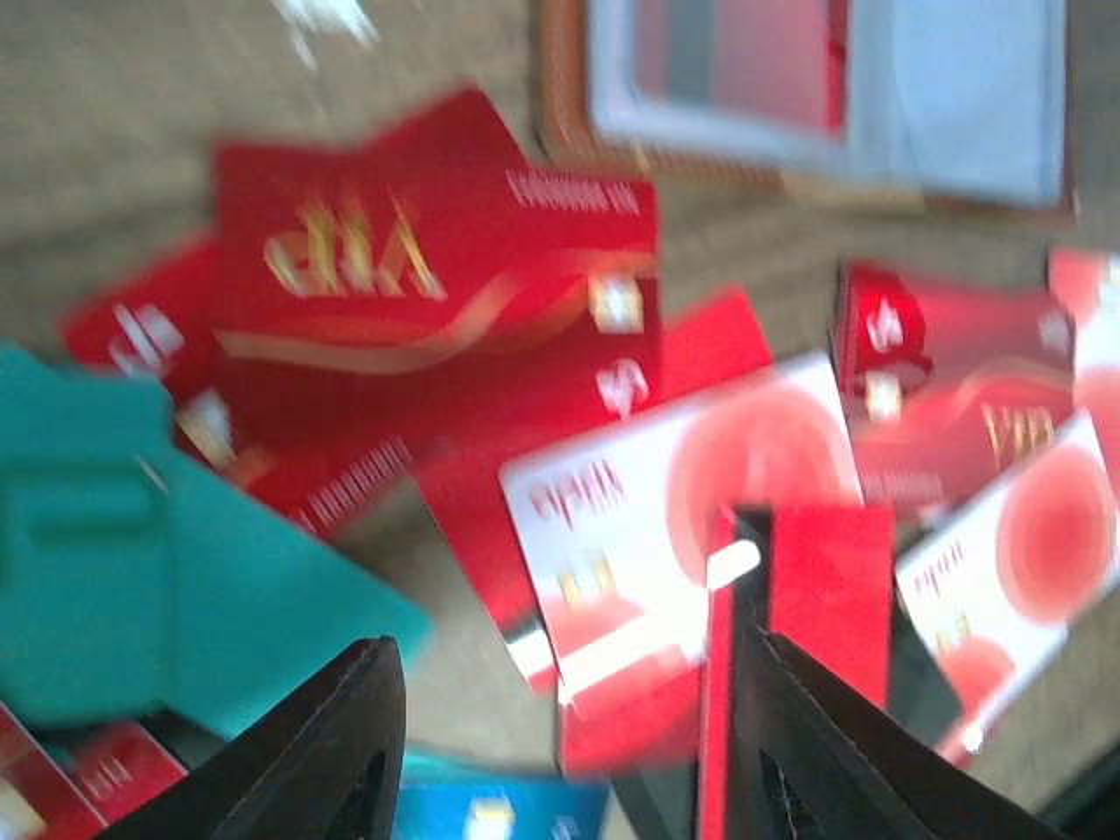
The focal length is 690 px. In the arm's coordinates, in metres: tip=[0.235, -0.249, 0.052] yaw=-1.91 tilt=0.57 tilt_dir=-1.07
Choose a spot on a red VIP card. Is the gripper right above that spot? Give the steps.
Red VIP card: at (954, 375)
Spot straight below the gripper: (483, 597)
Offset right in the picture ≈ 0.130 m
Offset up in the picture ≈ 0.046 m
Picture right, in the arm's axes = (cos(yaw), sin(yaw)) = (cos(-1.91), sin(-1.91)) = (-0.333, -0.943)
Picture up, in the arm's axes = (-sin(yaw), cos(yaw)) = (0.943, -0.333)
Move = offset right × picture right + offset up × picture up = 0.130 × (-0.333, -0.943) + 0.046 × (0.943, -0.333) = (0.000, -0.138) m
Target = tip + move = (0.235, -0.249) + (0.000, -0.138) = (0.235, -0.387) m
Distance to move = √(0.000² + (-0.138)²) = 0.138 m
Lined up (within 0.02 m)? 0.138 ≥ 0.02, so no
